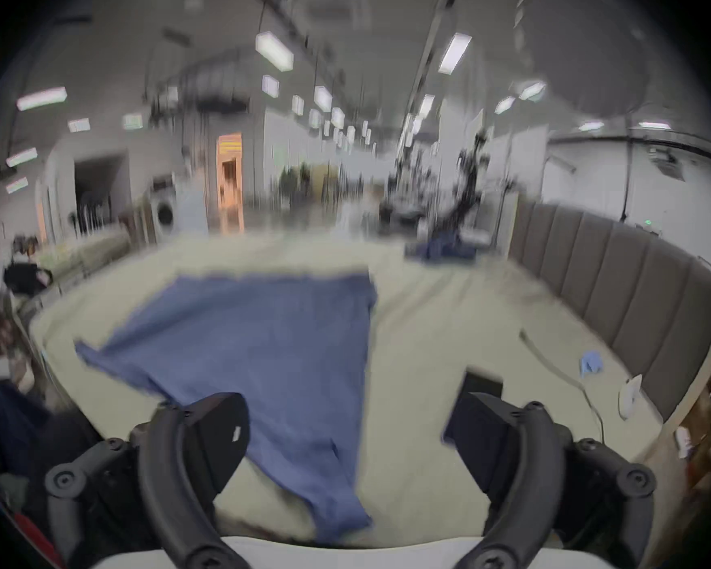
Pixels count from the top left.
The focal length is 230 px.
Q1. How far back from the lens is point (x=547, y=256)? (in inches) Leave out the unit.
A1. 28.6

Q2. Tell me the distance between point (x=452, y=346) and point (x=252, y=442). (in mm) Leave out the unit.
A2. 406

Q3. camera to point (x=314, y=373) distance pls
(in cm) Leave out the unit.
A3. 35.2

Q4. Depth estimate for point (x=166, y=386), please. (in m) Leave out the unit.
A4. 0.269

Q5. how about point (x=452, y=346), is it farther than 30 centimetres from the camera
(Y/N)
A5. Y.

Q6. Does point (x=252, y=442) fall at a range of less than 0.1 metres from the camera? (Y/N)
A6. N.

